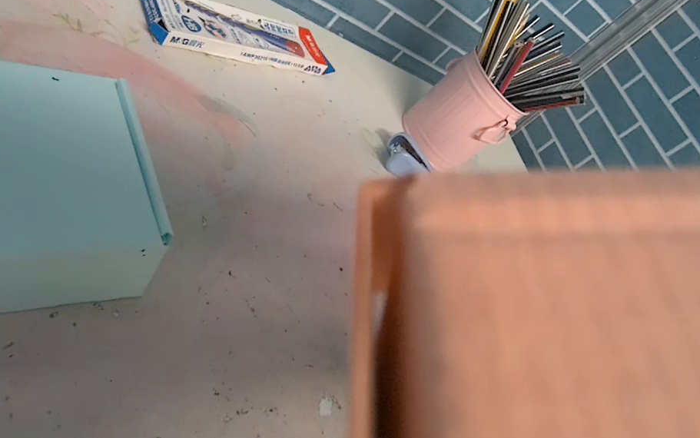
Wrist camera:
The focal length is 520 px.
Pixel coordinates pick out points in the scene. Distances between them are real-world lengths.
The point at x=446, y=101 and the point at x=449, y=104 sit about 5 millimeters from each other.
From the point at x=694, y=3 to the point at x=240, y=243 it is 783 millimeters.
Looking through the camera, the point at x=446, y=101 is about 575 millimeters away.
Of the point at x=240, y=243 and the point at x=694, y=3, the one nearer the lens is the point at x=240, y=243.
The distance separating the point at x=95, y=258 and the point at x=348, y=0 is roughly 487 millimeters.
